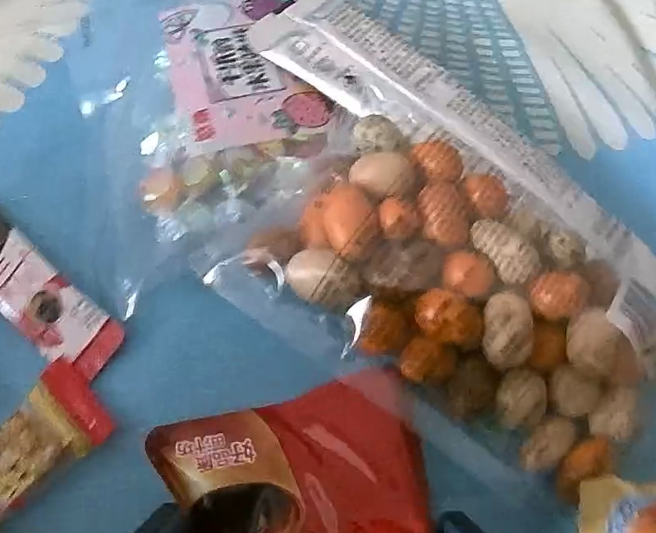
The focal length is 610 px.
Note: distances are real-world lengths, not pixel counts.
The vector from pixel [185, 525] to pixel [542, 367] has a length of 102 millimeters.
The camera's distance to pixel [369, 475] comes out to 140 millimeters.
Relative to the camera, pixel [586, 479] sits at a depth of 152 millimeters.
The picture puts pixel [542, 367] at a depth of 160 millimeters.
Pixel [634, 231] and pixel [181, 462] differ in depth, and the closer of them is pixel [181, 462].
